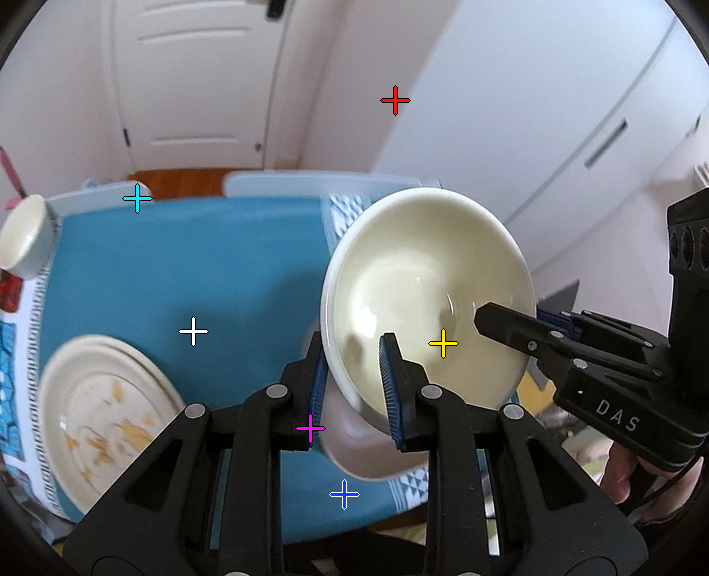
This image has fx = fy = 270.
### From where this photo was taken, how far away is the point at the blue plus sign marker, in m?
approx. 0.192 m

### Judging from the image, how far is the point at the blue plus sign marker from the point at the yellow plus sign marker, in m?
approx. 0.171 m

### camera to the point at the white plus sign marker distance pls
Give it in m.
approx. 0.220 m

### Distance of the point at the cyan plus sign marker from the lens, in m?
approx. 0.238 m

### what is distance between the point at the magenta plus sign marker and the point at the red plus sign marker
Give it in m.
approx. 0.446 m

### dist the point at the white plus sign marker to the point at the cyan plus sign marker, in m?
approx. 0.183 m

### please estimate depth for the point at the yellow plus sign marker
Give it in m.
approx. 0.153 m

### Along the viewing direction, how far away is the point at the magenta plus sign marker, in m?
approx. 0.066 m

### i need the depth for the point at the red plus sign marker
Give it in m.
approx. 0.356 m

